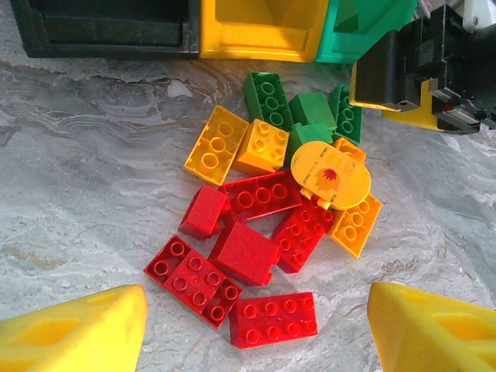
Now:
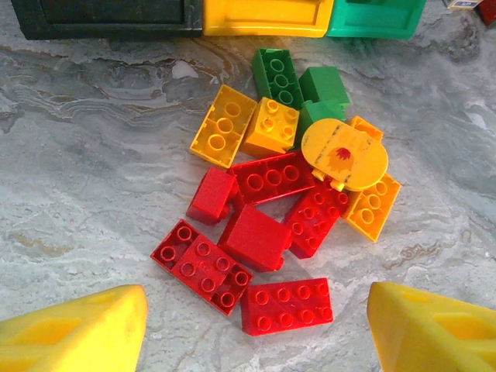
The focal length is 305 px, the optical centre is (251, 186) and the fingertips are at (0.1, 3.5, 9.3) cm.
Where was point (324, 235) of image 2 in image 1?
[310, 250]
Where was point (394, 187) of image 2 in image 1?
[376, 206]
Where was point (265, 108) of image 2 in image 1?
[257, 129]
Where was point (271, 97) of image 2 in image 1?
[263, 119]
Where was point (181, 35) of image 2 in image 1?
[178, 57]
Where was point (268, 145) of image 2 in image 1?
[259, 164]
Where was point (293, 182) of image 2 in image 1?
[281, 200]
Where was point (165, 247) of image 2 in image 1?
[158, 262]
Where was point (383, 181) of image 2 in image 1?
[366, 200]
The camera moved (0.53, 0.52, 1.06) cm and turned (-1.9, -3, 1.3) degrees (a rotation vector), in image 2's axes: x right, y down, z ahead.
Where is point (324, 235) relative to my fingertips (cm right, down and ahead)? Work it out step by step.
Same point in image 1: (310, 250)
Lens distortion: small
Corrected for the turn = (310, 250) rotated by (1.9, 3, -1.3) degrees = (328, 239)
Shift in x = 328 − 324 = 4 px, too small to triangulate
Depth by eye ≈ 23.6 cm
Right of the camera = (x − centre x) × depth ÷ focal length = (324 − 251) × 23.6 ÷ 305 = 5.6 cm
Down from the camera = (y − centre y) × depth ÷ focal length = (235 − 186) × 23.6 ÷ 305 = 3.8 cm
From the fingertips = (right, down, depth) − fingertips = (5.6, 3.8, 23.6) − (0.1, 3.5, 9.3) = (5.5, 0.3, 14.3) cm
Between the fingers? no
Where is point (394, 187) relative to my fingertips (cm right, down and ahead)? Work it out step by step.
Same point in image 1: (376, 206)
Lens distortion: small
Corrected for the turn = (376, 206) rotated by (1.9, 3, -1.3) degrees = (395, 193)
Shift in y = 193 − 187 = 6 px, too small to triangulate
Depth by eye ≈ 27.2 cm
Right of the camera = (x − centre x) × depth ÷ focal length = (394 − 251) × 27.2 ÷ 305 = 12.8 cm
Down from the camera = (y − centre y) × depth ÷ focal length = (187 − 186) × 27.2 ÷ 305 = 0.1 cm
From the fingertips = (right, down, depth) − fingertips = (12.8, 0.1, 27.2) − (0.1, 3.5, 9.3) = (12.7, -3.4, 17.9) cm
Between the fingers? no
